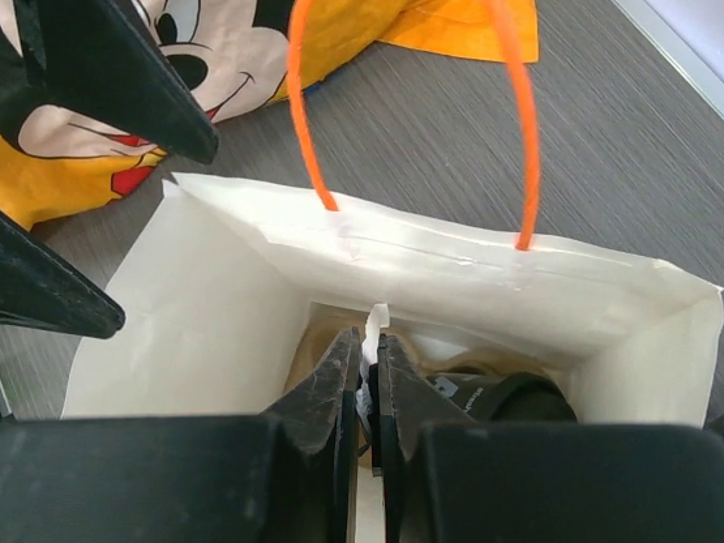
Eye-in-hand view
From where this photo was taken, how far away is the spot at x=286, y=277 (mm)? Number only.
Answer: 342
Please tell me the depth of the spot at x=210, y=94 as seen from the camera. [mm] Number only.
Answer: 476
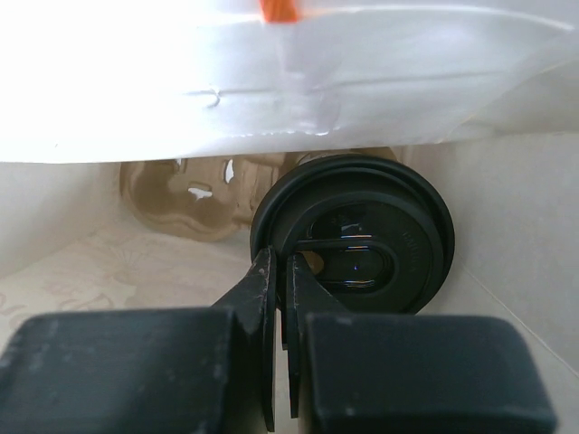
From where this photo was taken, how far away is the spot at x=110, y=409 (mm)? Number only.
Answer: 29
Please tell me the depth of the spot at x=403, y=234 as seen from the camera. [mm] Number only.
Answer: 147
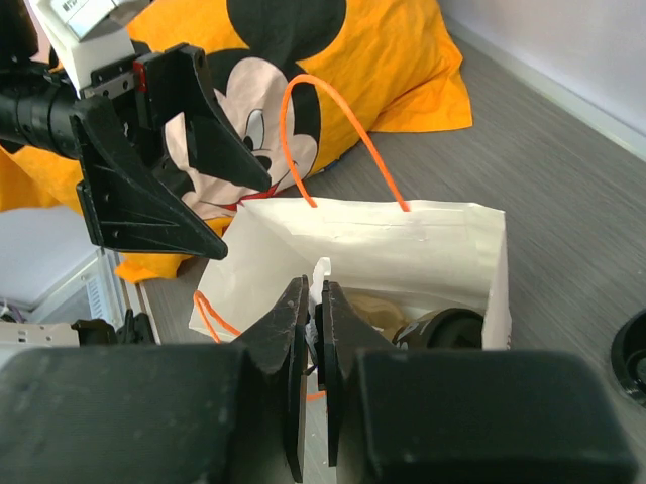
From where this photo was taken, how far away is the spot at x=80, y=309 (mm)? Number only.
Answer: 772
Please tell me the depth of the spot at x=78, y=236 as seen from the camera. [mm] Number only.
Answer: 783
